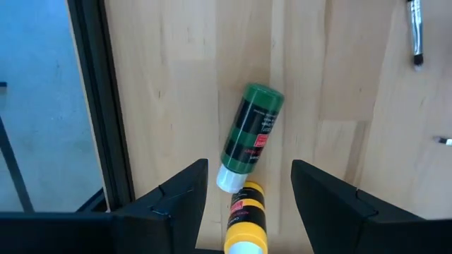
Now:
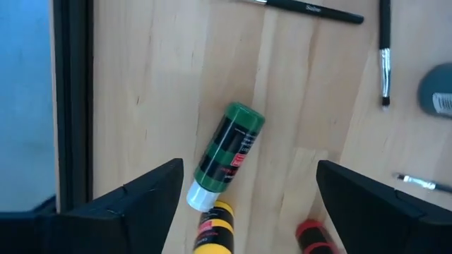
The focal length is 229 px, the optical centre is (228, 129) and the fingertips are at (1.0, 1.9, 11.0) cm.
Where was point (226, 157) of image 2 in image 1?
[249, 139]
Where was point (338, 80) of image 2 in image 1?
[361, 44]
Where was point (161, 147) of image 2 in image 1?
[188, 136]
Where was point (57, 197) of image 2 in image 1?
[104, 191]
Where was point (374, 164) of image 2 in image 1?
[411, 129]
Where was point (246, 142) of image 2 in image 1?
[266, 122]
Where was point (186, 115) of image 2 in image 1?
[206, 102]
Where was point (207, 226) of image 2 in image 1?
[238, 206]
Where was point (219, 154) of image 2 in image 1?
[242, 136]
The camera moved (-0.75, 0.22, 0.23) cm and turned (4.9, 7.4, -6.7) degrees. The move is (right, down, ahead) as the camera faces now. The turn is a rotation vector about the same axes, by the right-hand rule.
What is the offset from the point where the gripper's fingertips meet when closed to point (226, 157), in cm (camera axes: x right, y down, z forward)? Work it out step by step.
In image 1: (249, 139)
Lens distortion: small
Without the rotation = (249, 139) rotated by (-4.9, -7.4, 6.7) degrees = (217, 159)
Disparity in x = 217 - 226 = -9 px, too small to triangulate
Estimated depth ~ 18.8 cm
Right of the camera = (x - centre x) * depth / focal length = (226 - 228) * 18.8 / 229 = -0.2 cm
Down from the camera = (y - centre y) * depth / focal length = (157 - 129) * 18.8 / 229 = 2.3 cm
From the fingertips = (right, down, depth) - fingertips = (-0.2, 2.3, 18.8) - (1.0, 1.9, 11.0) = (-1.2, 0.4, 7.8) cm
Would the fingertips close on that exact spot? no
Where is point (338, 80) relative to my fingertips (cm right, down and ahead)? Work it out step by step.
In image 1: (361, 44)
Lens distortion: small
Without the rotation = (361, 44) rotated by (-4.9, -7.4, 6.7) degrees = (328, 83)
Disparity in x = 328 - 338 = -10 px
Pixels from centre = 328 - 228 = 100 px
Depth = (focal length * move right - pixels from centre * move ahead) / disparity = (229 * (-0.75) - 100 * 0.23) / (-10) = (-171.75 - 23) / (-10) = -194.75 / (-10) = 19.5 cm
Right of the camera = (x - centre x) * depth / focal length = (338 - 228) * 19.5 / 229 = 9.4 cm
Down from the camera = (y - centre y) * depth / focal length = (80 - 129) * 19.5 / 229 = -4.2 cm
From the fingertips = (right, down, depth) - fingertips = (9.4, -4.2, 19.5) - (1.0, 1.9, 11.0) = (8.4, -6.1, 8.5) cm
Would the fingertips close on that exact spot? no
